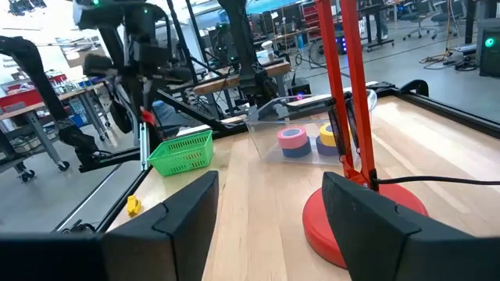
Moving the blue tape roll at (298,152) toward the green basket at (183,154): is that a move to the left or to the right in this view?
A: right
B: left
B
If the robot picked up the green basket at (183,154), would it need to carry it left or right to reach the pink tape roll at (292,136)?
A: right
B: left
A
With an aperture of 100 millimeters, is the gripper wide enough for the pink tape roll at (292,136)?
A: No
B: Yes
B
